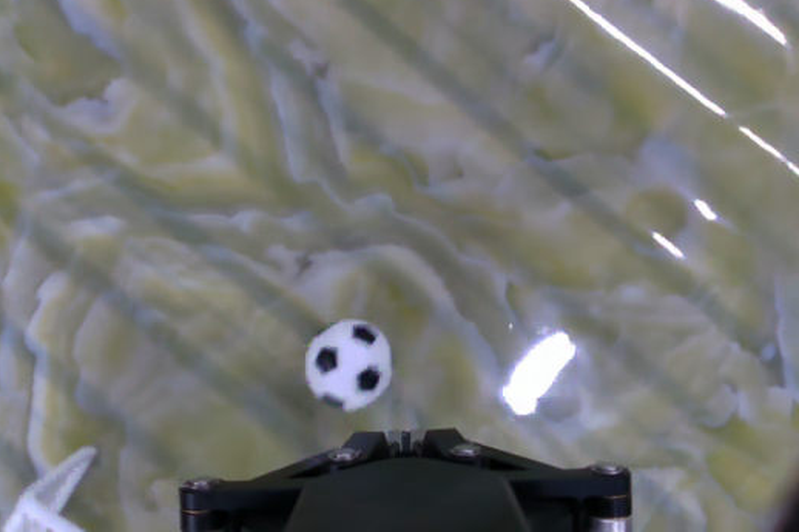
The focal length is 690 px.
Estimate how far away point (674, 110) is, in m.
0.303
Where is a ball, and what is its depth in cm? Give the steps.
Pixel: (347, 360)
Edge pixels: (348, 319), (348, 410)
Apparent size = 410 - 319 = 91 px
Real size: about 3.8 cm
Depth = focal length * real size / apparent size = 690 * 3.8 / 91 = 28.8 cm
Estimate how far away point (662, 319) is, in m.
0.307
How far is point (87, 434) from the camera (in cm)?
29.6
